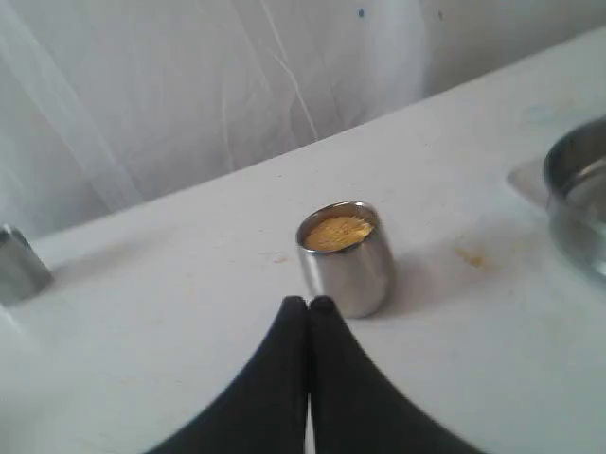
Prompt: Could you estimate how far the cup near (346,259) is from the camera?
Response: 33.0 cm

Prompt: what sideways move puts the gripper in line with the cup near (346,259)?
Response: right by 3.0 cm

